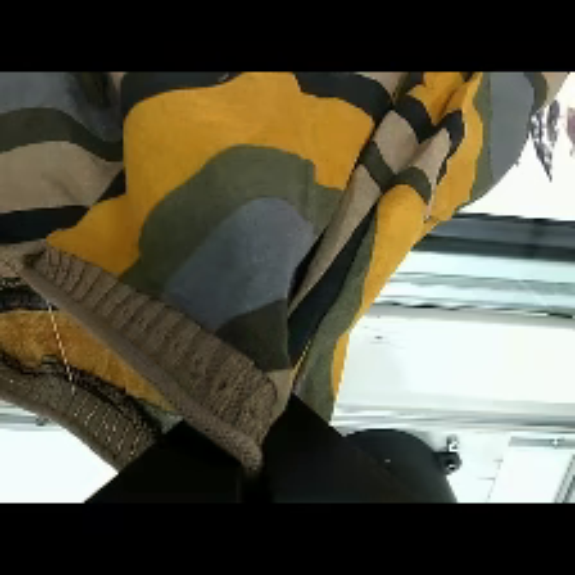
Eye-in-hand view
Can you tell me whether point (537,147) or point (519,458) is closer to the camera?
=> point (537,147)
